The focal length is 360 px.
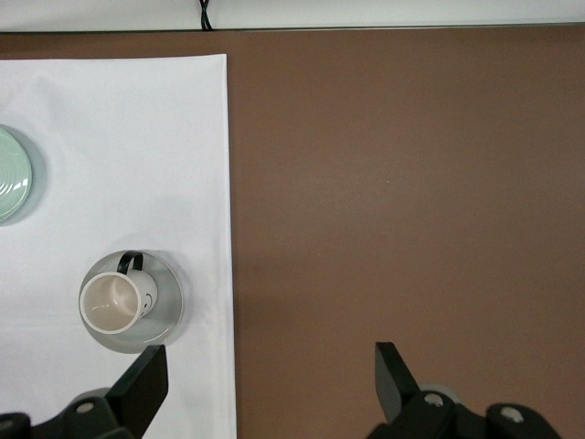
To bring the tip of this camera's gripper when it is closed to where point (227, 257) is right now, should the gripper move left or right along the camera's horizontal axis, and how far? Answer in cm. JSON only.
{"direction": "left", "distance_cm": 11.1}

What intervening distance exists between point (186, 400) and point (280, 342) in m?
0.20

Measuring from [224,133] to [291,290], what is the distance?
0.31 metres

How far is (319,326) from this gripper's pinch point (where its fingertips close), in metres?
0.50

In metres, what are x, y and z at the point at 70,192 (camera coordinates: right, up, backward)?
(-0.408, 0.052, -0.639)

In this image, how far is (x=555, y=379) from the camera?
638mm

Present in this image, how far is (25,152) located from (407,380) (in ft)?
2.46

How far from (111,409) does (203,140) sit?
22.80 inches

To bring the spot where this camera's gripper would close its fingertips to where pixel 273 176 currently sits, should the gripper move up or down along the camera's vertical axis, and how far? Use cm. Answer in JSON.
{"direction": "up", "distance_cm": 13.9}

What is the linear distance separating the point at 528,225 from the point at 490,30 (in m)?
0.36

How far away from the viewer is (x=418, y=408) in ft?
0.33

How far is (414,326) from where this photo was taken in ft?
2.10

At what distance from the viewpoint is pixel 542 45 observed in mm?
640

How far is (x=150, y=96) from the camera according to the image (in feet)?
2.10

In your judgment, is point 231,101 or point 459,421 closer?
point 459,421

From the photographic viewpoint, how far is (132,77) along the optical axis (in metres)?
0.64

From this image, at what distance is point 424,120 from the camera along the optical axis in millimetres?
640

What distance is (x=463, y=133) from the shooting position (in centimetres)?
64.0

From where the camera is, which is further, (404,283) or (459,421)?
(404,283)

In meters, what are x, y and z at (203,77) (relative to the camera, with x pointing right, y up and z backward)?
(-0.166, 0.261, -0.639)

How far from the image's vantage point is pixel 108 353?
2.094 feet

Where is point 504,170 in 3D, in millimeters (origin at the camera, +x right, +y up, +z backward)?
(381, 92, -639)

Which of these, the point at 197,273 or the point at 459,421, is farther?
the point at 197,273

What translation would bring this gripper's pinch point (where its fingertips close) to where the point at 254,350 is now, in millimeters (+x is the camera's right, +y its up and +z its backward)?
(-62, -175, -475)

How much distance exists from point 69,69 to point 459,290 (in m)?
0.81
